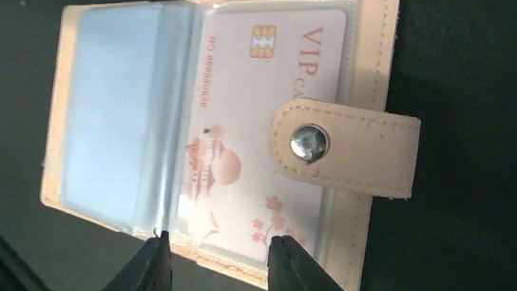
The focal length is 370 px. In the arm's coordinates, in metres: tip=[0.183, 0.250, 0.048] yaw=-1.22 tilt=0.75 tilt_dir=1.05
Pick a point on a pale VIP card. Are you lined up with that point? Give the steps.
Pale VIP card: pixel (260, 87)
Spot straight below the gripper: (275, 233)
Offset right in the picture ≈ -0.003 m
Offset up in the picture ≈ 0.050 m
Picture right, in the arm's axes = (cos(yaw), sin(yaw)) = (cos(-1.22), sin(-1.22)) = (0.344, -0.939)
Picture up, in the arm's axes = (-sin(yaw), cos(yaw)) = (0.939, 0.344)
Move = offset right × picture right + offset up × picture up = -0.003 × (0.344, -0.939) + 0.050 × (0.939, 0.344) = (0.046, 0.020) m
New position = tip + move = (0.183, 0.250) + (0.046, 0.020) = (0.229, 0.270) m
Length of the move = √(0.046² + 0.020²) = 0.050 m
Lined up (within 0.02 m)? 0.050 ≥ 0.02, so no
